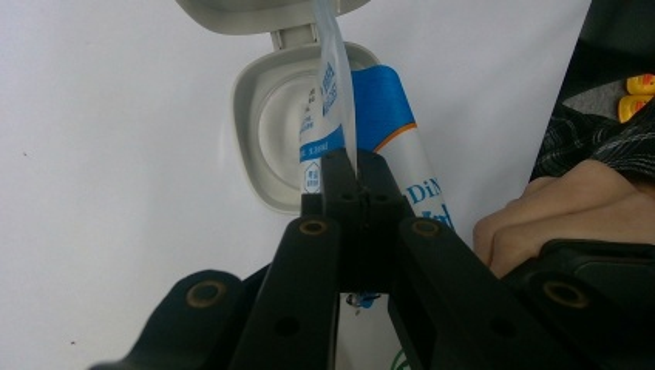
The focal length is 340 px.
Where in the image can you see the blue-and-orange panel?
[383, 104]

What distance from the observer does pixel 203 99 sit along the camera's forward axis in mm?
244

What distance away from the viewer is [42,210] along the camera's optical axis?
0.794ft

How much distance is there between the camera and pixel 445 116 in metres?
0.26

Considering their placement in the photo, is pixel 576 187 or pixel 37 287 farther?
pixel 37 287

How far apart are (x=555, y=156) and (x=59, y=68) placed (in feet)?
1.52

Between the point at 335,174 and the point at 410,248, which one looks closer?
the point at 410,248

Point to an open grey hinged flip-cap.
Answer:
[280, 130]

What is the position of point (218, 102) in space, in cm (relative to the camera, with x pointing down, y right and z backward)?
(-6.1, -8.0, -24.5)

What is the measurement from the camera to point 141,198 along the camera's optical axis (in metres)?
0.25

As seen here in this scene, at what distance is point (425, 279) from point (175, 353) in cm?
4.4

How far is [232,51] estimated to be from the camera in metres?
0.24

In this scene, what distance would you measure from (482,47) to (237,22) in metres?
0.20

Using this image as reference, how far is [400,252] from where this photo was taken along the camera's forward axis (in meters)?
0.08

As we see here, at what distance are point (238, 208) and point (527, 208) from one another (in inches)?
7.35

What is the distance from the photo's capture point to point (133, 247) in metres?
0.25

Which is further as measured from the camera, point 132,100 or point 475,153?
point 475,153

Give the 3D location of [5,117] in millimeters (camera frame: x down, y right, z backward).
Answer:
(-48, -228, -236)

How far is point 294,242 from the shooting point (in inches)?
2.88

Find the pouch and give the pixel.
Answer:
(335, 116)
